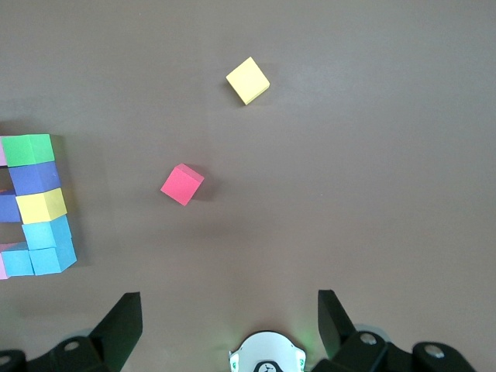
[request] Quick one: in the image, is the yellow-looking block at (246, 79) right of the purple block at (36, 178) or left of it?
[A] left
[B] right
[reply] B
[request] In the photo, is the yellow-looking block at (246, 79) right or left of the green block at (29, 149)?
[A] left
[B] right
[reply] B
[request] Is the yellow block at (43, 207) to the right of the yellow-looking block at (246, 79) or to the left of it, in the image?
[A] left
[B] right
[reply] A
